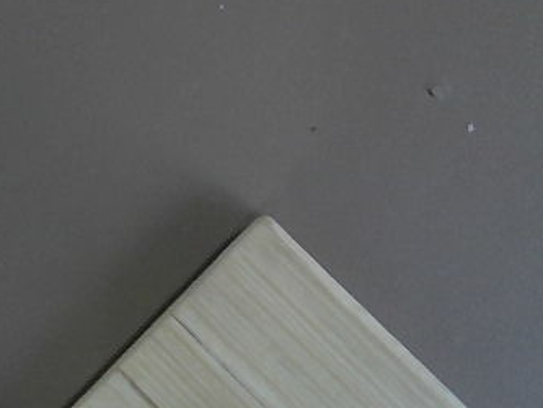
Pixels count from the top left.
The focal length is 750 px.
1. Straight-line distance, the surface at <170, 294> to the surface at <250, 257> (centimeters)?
~3.3 centimeters
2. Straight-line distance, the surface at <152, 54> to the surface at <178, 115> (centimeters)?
~2.1 centimeters
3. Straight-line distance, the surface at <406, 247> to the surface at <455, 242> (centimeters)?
~1.5 centimeters
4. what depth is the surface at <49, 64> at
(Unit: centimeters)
24.3 centimeters.
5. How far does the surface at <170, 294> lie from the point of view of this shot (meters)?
Approximately 0.238 meters.
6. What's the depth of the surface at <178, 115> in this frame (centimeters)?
Somewhere near 24.2 centimeters.
